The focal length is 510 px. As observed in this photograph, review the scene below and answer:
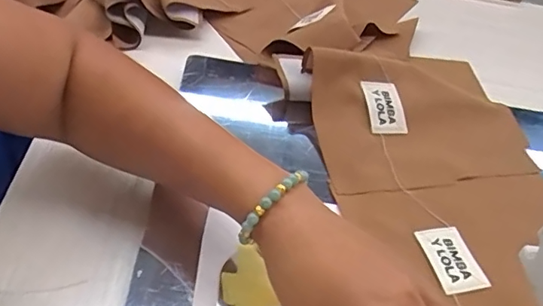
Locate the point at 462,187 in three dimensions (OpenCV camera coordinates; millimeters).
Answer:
(178, 32, 475)

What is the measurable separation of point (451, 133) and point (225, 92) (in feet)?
0.769

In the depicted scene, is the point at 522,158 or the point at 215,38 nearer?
the point at 522,158

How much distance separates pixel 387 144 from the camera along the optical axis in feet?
1.642

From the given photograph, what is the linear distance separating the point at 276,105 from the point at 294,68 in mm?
42

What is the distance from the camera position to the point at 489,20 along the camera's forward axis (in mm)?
732

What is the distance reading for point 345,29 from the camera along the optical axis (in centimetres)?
55.9

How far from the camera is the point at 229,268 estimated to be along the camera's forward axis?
14.86 inches

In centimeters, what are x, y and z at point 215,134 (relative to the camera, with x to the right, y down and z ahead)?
(-3.9, -1.3, 35.6)

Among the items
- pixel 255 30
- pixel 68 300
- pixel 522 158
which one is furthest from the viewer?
pixel 255 30

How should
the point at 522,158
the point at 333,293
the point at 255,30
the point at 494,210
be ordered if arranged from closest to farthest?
the point at 333,293
the point at 494,210
the point at 522,158
the point at 255,30

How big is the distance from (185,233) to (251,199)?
0.147 metres

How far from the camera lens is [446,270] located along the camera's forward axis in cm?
40.7

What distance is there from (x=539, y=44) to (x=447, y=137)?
0.343 m

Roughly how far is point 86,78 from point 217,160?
0.122m

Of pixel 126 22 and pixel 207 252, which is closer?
pixel 207 252

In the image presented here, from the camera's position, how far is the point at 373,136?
0.495m

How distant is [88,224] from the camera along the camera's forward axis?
405mm

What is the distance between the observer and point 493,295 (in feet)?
1.305

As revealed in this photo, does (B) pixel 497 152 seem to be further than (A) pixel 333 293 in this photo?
Yes

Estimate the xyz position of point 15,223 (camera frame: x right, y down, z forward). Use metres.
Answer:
(-0.196, 0.054, 0.392)

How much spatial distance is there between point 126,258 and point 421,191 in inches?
10.26

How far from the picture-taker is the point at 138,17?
567 mm
